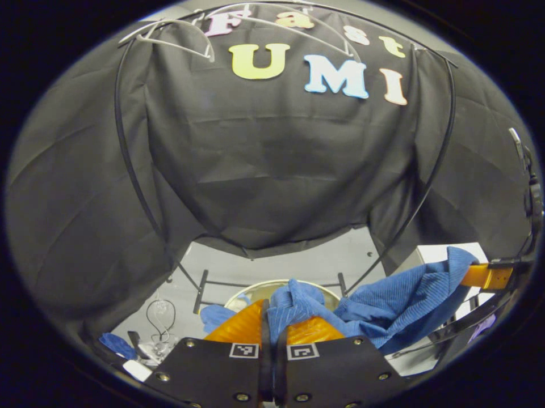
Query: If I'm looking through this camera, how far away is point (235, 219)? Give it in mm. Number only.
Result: 1086
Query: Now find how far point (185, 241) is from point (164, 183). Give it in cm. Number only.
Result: 46.8
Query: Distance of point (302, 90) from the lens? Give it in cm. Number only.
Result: 69.3
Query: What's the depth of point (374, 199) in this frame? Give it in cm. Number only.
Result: 110.6
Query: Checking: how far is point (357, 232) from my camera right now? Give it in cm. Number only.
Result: 132.0
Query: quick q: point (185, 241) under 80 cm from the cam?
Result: no
